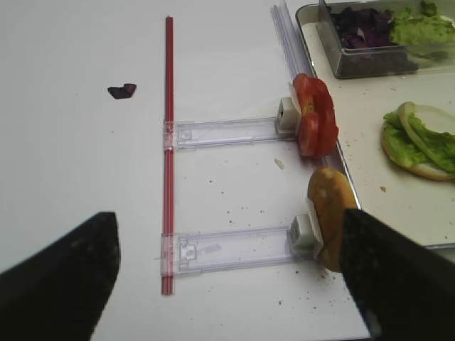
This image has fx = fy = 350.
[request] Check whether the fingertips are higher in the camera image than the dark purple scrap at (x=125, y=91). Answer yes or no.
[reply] no
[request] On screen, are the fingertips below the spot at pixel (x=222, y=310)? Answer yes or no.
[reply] no
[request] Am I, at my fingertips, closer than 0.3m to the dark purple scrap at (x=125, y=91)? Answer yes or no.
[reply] no
